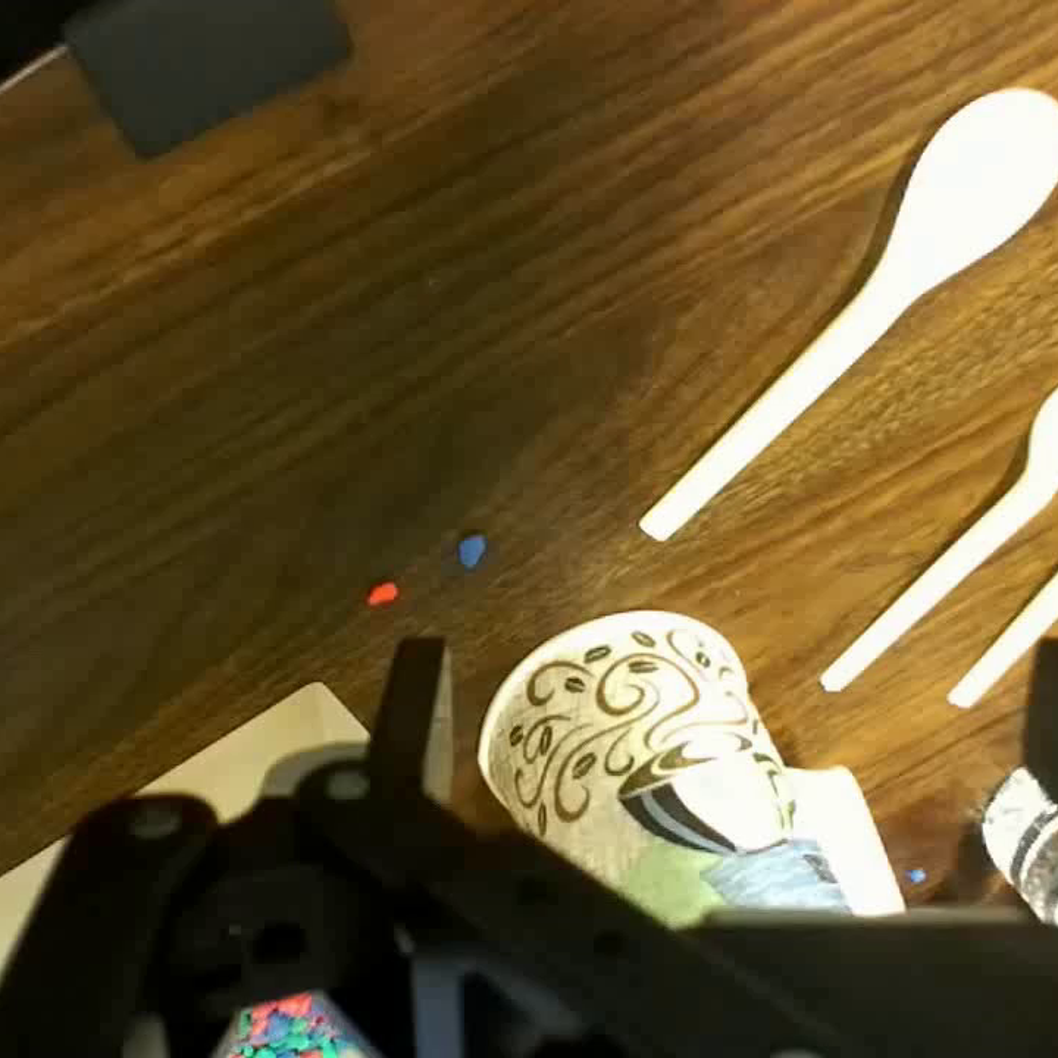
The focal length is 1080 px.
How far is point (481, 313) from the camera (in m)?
0.263
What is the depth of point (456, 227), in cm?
25.1
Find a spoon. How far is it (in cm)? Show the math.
Position in the image: (995, 156)
Opposite edges: (705, 503), (1048, 97)
Apparent span = √((1048 − 705)² + (503 − 97)²) = 531 px
Physical span ≈ 13.4 cm
Distance = focal length × physical span ÷ apparent span = 1080 × 13.4 ÷ 531 = 27.3 cm
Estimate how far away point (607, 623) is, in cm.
31.9
